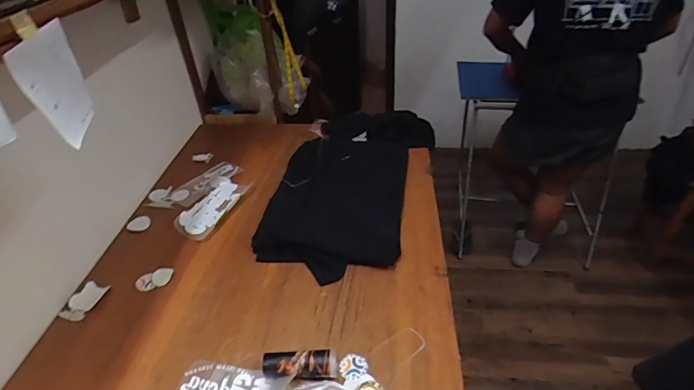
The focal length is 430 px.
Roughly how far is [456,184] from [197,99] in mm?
1495

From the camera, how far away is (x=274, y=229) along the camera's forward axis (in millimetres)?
1076

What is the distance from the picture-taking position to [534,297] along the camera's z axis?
197.2 cm

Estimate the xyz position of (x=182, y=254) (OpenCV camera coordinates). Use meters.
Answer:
(-0.435, 0.157, 1.122)

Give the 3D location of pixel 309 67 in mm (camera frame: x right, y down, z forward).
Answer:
(-205, -685, 2293)

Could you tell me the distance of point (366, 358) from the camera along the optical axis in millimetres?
858

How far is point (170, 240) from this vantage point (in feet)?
3.844

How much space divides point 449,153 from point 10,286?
2.267m

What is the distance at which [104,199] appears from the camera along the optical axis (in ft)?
3.840

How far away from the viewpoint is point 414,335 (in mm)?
907

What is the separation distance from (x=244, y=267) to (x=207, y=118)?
83.9 cm

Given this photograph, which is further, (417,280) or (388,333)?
(417,280)

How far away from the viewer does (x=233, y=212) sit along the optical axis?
1.234m

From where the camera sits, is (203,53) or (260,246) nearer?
(260,246)

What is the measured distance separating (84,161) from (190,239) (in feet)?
1.147

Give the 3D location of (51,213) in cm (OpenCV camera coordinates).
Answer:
(-70.3, 4.4, 101.4)

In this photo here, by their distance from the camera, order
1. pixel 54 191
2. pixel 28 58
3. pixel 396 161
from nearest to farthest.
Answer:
pixel 28 58
pixel 54 191
pixel 396 161

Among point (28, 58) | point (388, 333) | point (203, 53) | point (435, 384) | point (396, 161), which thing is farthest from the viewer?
point (203, 53)

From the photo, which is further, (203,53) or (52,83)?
(203,53)

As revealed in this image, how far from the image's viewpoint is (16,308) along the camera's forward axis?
0.937 meters

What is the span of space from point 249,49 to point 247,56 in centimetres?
4.5

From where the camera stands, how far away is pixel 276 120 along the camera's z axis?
166.0 centimetres

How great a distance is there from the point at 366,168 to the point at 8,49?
40.02 inches
